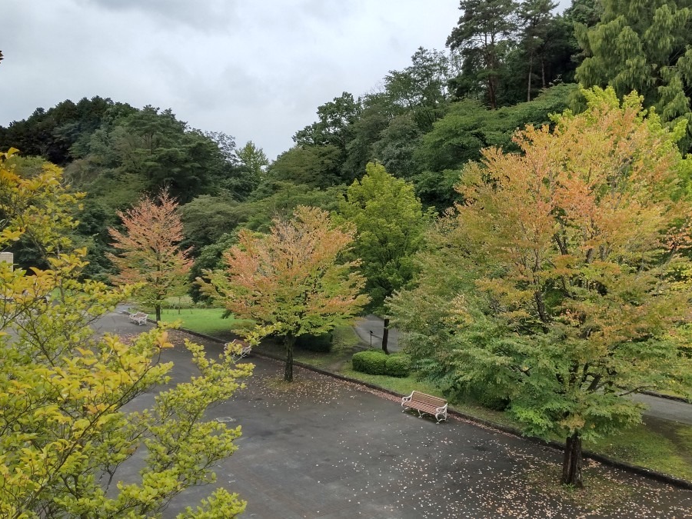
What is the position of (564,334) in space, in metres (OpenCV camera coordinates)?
(4.60, 1.58, 10.26)

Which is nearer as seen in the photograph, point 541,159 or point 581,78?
point 541,159

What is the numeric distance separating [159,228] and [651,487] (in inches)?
931

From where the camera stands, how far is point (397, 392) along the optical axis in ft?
58.6

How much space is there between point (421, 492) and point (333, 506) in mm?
1937

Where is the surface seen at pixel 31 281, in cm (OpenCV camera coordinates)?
(-279, 20, 469)

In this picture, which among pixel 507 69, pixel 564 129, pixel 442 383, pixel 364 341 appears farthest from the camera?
pixel 507 69

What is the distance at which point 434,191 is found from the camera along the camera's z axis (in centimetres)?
3148

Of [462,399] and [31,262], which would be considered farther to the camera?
[31,262]

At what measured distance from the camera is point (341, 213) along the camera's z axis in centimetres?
2438

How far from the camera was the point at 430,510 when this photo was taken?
9891mm

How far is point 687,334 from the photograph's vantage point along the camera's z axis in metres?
10.2

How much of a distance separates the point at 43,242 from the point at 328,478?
7.93m

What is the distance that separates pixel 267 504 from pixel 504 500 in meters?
4.85

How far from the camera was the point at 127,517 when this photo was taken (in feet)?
13.8

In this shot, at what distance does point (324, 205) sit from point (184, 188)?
935 inches

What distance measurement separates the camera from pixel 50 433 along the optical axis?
463 cm

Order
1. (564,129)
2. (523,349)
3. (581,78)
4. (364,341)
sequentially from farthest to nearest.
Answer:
(364,341), (581,78), (564,129), (523,349)

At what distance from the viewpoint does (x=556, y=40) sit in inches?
1444

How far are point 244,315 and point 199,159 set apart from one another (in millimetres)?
30457

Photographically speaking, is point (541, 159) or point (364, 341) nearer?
point (541, 159)

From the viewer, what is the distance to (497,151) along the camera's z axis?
12017 millimetres

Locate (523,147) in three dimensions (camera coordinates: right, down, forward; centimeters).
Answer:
(382, -240, 1053)
